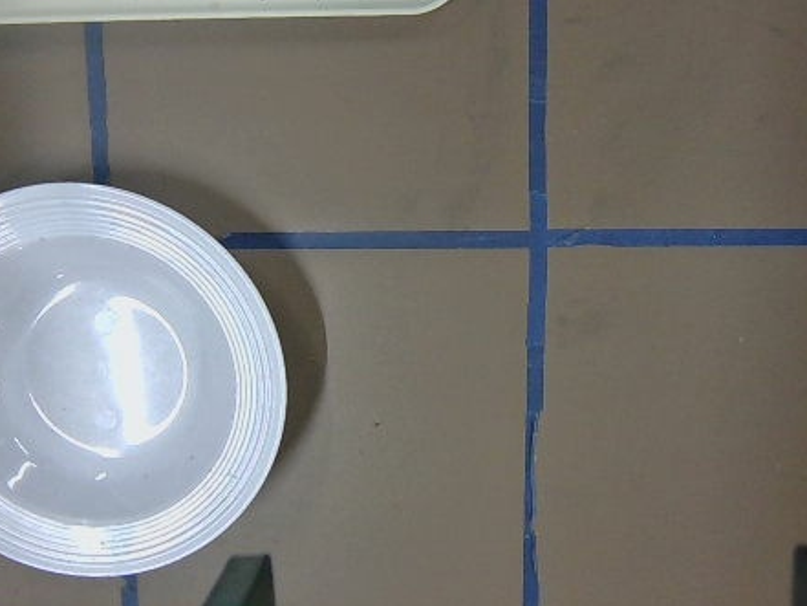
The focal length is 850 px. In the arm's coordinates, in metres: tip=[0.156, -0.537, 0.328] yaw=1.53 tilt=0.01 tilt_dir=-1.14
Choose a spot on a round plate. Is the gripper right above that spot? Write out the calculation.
Round plate: pixel (85, 379)
Where the gripper would land: (493, 307)
Gap right in the image ~ -0.238 m
Gap up in the image ~ -0.040 m
Image right, in the arm's axes = (cos(yaw), sin(yaw)) = (cos(1.53), sin(1.53)) = (0.041, 0.999)
Image up, in the arm's axes = (-sin(yaw), cos(yaw)) = (-0.999, 0.041)
Move = gap right * image right + gap up * image up = -0.238 * (0.041, 0.999) + (-0.040) * (-0.999, 0.041) = (0.030, -0.239) m
New position = tip + move = (0.156, -0.537) + (0.030, -0.239) = (0.186, -0.776) m
Length of the move = sqrt(0.030**2 + (-0.239)**2) = 0.241 m
Lined up (within 0.02 m)? 0.241 >= 0.02, so no
